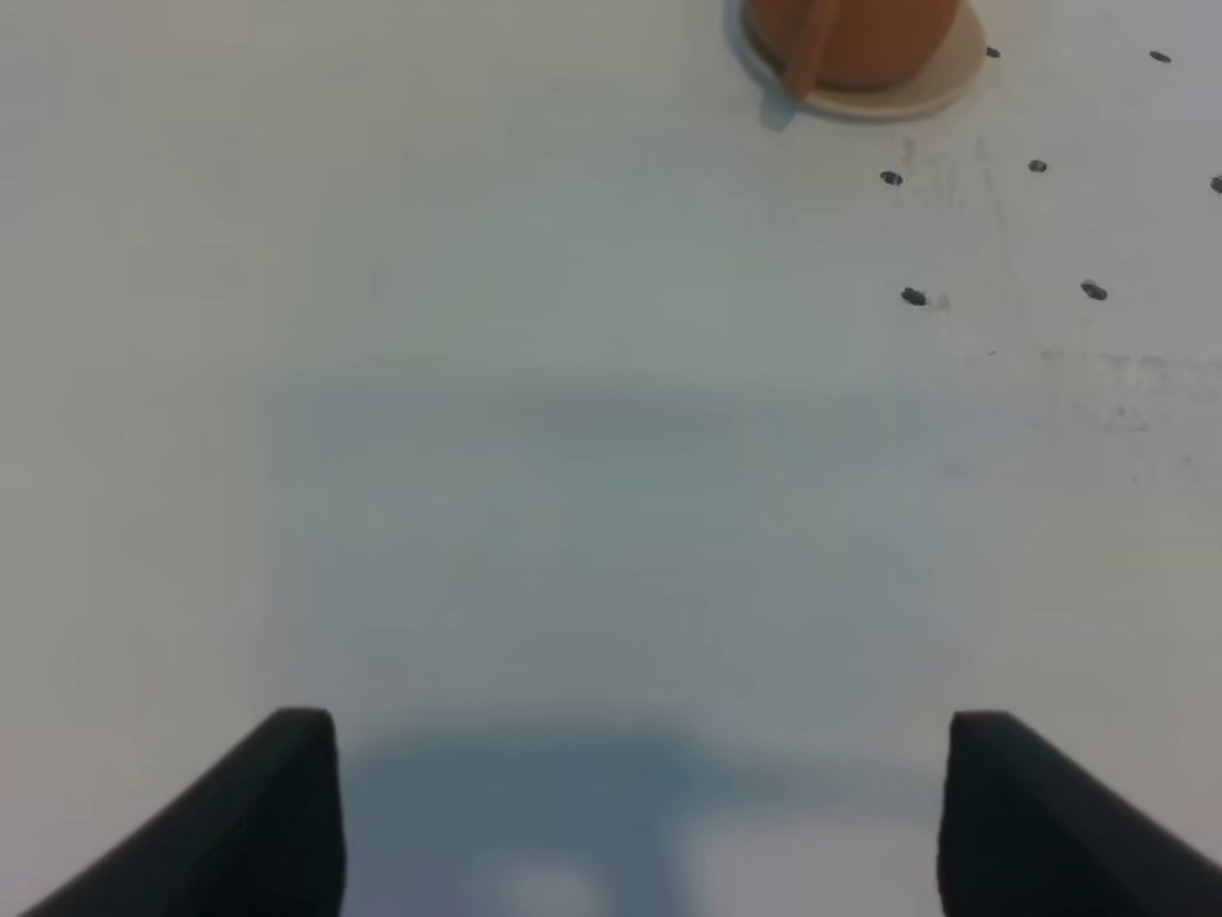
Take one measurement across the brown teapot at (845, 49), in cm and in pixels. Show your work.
Real span ~ 6.9 cm
Opposite edges: (764, 49), (936, 49)
Span in pixels = 936 - 764 = 172 px
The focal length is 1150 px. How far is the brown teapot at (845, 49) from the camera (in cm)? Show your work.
Distance = focal length * real span / span in pixels = 1150 * 6.9 / 172 = 46.1 cm
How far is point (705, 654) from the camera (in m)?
0.35
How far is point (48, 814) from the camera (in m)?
0.31
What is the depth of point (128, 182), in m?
0.43
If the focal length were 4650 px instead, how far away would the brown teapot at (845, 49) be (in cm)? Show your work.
Distance = focal length * real span / span in pixels = 4650 * 6.9 / 172 = 186.5 cm
